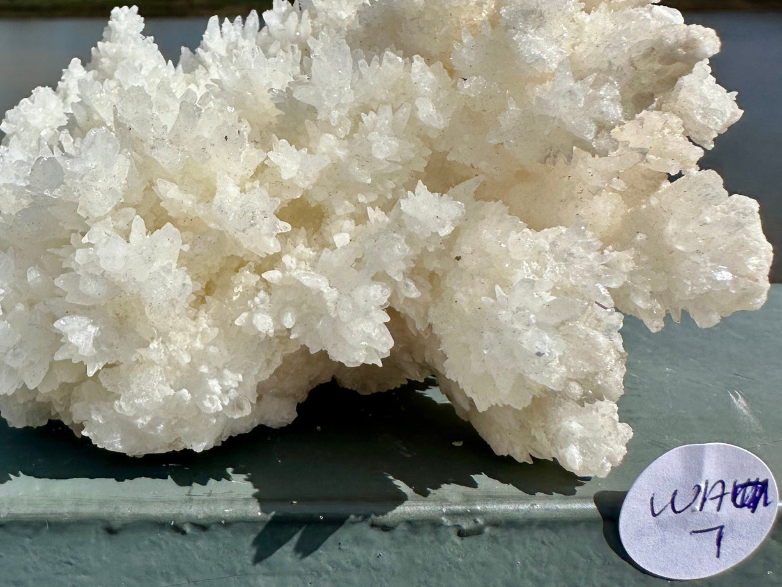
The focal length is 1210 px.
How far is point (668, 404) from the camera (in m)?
0.179
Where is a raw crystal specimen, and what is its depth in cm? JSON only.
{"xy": [360, 199], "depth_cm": 15.9}
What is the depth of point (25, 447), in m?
0.164
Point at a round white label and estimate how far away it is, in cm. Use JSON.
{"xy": [699, 510], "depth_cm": 15.6}
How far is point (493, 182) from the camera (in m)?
0.167
